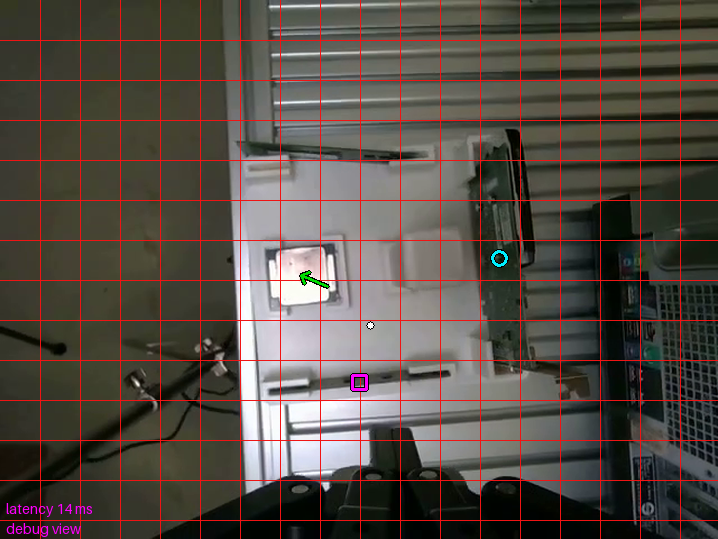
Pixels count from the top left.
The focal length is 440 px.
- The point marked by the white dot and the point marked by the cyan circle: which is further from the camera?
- the point marked by the white dot
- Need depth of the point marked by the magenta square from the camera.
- 33 centimeters
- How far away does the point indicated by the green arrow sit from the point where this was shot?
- 33 centimeters
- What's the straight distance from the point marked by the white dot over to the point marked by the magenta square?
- 5 centimeters
